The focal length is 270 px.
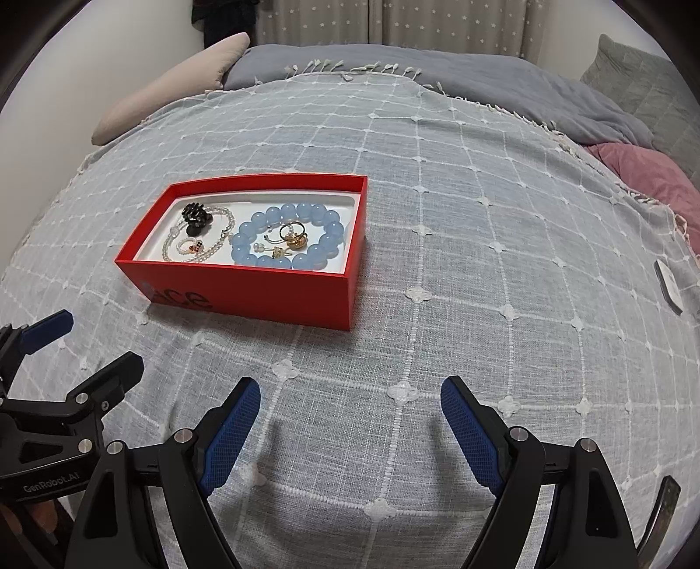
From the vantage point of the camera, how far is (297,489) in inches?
4.76

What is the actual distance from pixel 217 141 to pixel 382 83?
17.12 inches

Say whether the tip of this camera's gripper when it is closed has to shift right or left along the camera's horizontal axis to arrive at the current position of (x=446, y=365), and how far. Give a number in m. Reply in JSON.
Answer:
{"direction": "right", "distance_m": 0.058}

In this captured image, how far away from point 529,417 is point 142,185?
0.540 m

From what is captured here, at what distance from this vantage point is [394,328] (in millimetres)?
172

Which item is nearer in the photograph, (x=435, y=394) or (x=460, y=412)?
(x=460, y=412)

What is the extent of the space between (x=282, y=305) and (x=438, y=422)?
0.114 m

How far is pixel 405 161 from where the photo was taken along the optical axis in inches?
11.23

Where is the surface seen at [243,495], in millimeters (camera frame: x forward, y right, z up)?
(117, -61, -106)

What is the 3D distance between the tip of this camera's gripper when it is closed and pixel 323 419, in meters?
0.034

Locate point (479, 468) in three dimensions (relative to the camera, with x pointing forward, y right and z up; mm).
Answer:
(71, 43, -53)

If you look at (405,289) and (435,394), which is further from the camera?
(405,289)

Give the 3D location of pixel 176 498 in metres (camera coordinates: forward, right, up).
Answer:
(0.046, -0.045, -0.049)

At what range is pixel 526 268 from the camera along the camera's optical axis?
0.653 feet

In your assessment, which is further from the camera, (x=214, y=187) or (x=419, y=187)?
(x=419, y=187)

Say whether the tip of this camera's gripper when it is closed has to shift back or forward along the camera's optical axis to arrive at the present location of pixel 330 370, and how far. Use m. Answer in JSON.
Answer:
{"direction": "forward", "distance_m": 0.031}

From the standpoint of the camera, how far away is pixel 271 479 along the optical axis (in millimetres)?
124

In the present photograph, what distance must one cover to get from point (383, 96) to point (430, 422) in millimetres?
616

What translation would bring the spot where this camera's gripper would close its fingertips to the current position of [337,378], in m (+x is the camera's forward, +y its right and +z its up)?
(0.028, -0.009, -0.005)

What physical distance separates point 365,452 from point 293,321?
0.093m

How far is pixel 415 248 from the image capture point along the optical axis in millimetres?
210

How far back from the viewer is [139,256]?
0.529 feet

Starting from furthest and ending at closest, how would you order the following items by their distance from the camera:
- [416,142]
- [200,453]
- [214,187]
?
[416,142], [214,187], [200,453]

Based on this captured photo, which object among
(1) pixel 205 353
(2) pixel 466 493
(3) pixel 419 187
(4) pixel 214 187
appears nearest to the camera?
(2) pixel 466 493

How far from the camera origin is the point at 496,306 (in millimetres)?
179

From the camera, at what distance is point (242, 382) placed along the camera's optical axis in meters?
0.106

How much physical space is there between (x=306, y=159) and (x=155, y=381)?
0.280 meters
